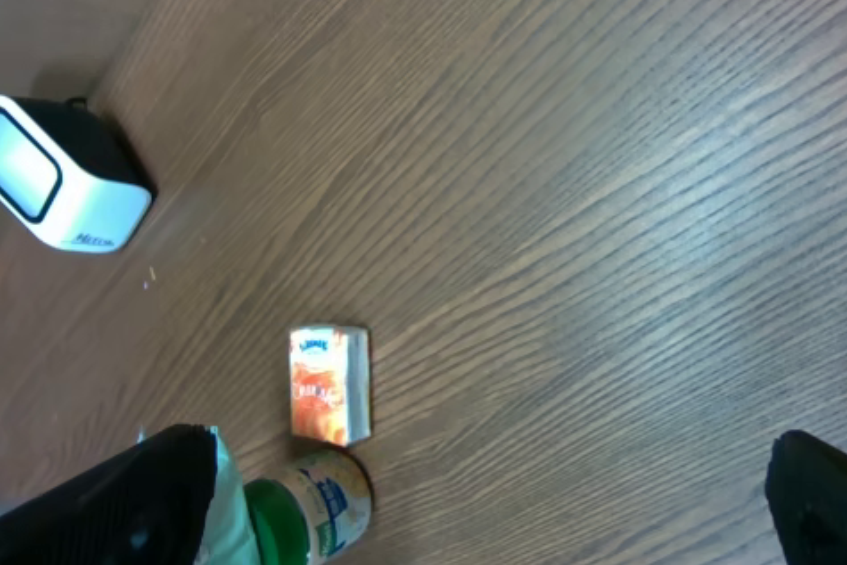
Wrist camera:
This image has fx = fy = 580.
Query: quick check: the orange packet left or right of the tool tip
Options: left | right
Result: left
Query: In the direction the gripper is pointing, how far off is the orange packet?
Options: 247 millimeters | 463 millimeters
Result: 247 millimeters
